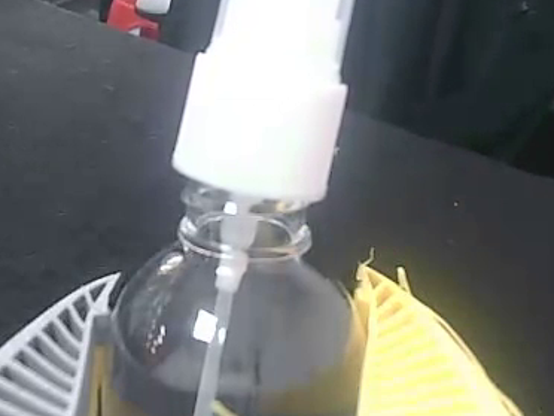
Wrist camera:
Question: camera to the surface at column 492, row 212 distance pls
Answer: Somewhere near 444 mm.

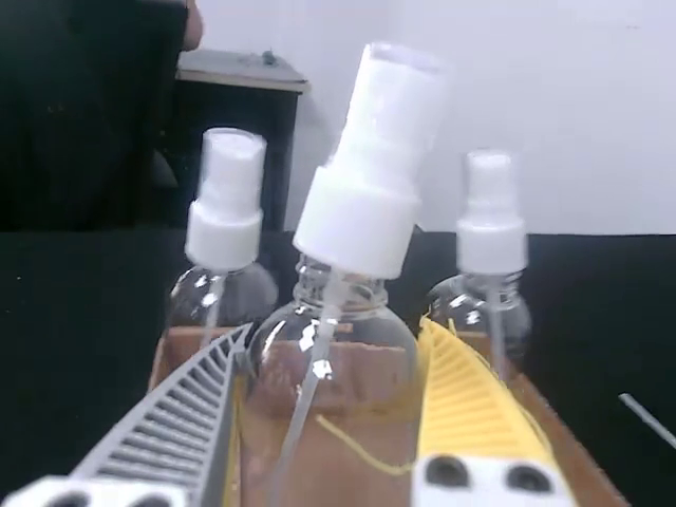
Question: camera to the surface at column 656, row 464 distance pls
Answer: Somewhere near 260 mm.

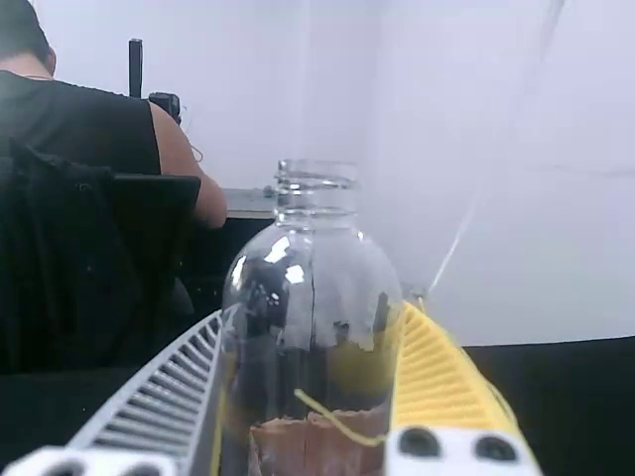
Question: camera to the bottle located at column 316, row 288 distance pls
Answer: Somewhere near 98 mm.

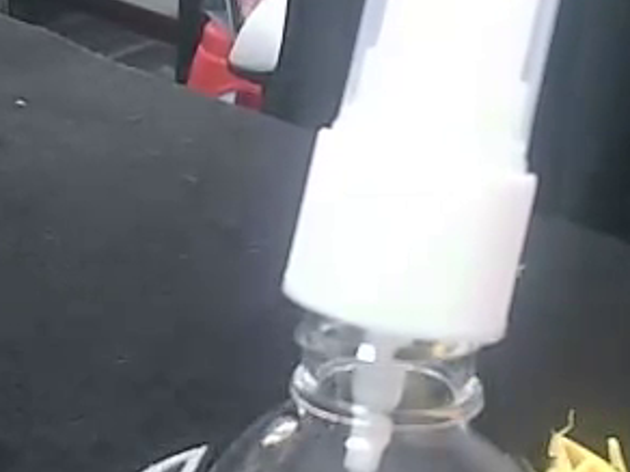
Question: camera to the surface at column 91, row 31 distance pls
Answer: Somewhere near 2475 mm.

